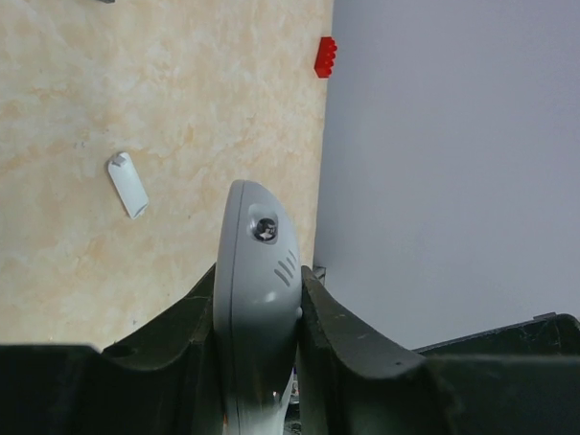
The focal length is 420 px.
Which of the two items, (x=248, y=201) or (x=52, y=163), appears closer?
(x=248, y=201)

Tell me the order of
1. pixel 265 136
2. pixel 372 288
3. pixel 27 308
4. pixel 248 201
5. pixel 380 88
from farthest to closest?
pixel 372 288 → pixel 380 88 → pixel 265 136 → pixel 27 308 → pixel 248 201

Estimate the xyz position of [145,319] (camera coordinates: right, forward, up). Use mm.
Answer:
(-149, 415, -105)

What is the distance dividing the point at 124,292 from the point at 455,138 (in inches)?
25.73

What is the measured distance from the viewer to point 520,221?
76.5cm

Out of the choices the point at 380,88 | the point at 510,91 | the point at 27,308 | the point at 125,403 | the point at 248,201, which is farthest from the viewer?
the point at 380,88

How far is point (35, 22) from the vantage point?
27.0cm

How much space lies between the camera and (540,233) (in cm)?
75.5

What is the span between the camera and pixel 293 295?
96mm

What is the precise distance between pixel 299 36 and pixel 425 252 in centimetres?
47.1

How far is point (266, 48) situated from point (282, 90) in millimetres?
78

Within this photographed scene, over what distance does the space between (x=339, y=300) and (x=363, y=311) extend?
5.7 centimetres

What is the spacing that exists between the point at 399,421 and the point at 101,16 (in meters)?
0.365

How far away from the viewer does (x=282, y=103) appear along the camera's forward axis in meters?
0.639

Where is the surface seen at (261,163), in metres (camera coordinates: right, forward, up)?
(-0.043, 0.603, 0.079)

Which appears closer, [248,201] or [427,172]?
[248,201]

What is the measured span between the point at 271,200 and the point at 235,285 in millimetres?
27

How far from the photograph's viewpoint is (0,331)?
275mm

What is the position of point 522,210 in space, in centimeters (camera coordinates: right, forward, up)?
(41.0, 76.2, 1.3)

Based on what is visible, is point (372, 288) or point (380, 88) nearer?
point (380, 88)

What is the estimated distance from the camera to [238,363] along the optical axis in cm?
9.4

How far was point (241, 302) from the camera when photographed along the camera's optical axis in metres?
0.088

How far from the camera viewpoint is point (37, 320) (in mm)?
301
